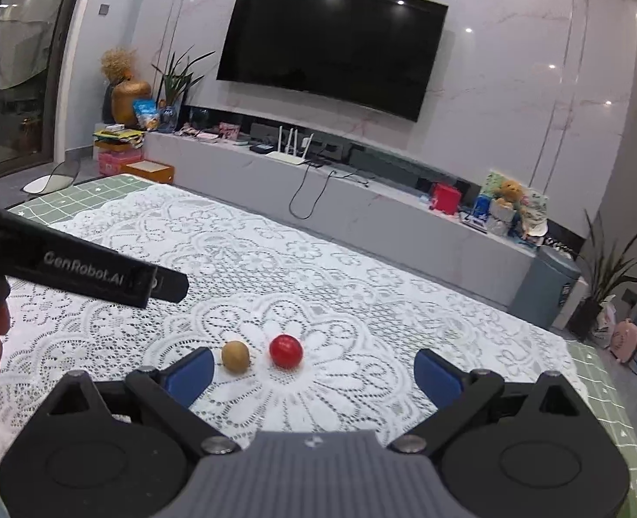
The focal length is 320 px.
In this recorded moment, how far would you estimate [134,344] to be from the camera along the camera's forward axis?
26.3 cm

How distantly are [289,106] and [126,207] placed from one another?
1.45 m

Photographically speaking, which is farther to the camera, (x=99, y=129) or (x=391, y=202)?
(x=99, y=129)

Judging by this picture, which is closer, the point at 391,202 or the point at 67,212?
the point at 67,212

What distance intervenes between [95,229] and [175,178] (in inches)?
62.59

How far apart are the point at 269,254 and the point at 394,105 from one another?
1331 millimetres

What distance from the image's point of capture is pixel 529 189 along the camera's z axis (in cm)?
145.5

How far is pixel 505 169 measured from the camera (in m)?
1.48

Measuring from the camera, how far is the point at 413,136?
5.210 ft

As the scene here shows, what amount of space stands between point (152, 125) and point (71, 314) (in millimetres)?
2004

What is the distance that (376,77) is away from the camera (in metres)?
1.45

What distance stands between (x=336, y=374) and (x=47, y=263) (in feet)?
0.88

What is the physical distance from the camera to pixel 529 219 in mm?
1452

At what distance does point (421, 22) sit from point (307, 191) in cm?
108.8

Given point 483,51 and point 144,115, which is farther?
point 144,115

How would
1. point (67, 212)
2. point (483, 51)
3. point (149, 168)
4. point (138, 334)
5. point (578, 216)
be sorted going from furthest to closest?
point (149, 168) > point (578, 216) > point (483, 51) > point (67, 212) > point (138, 334)

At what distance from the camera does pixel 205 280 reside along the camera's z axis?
1.261 ft

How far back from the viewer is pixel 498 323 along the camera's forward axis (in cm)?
47.0

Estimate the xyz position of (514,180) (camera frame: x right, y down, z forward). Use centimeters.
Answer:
(104.5, -42.8, 147.9)

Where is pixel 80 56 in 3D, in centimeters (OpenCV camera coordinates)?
(-182.4, -159.7, 162.3)

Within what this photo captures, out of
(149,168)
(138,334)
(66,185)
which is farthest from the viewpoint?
(149,168)

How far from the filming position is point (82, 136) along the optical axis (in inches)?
79.65

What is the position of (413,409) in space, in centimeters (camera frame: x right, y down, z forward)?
(9.1, 14.3, 27.9)
